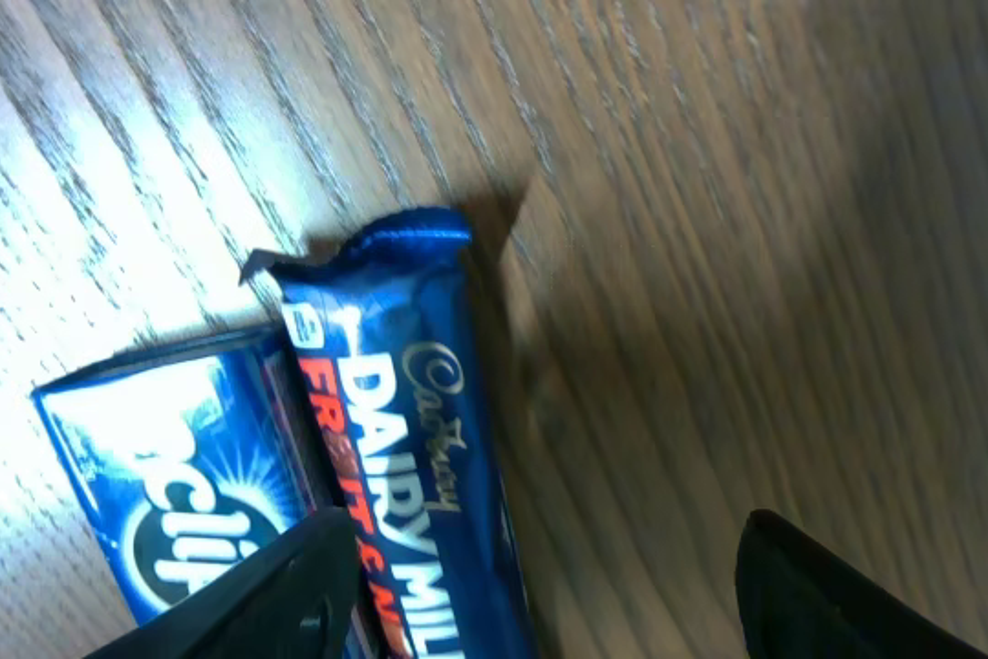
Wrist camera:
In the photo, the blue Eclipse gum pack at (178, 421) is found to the left of the gripper.
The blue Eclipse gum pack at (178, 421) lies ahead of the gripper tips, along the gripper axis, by 0.012 meters.
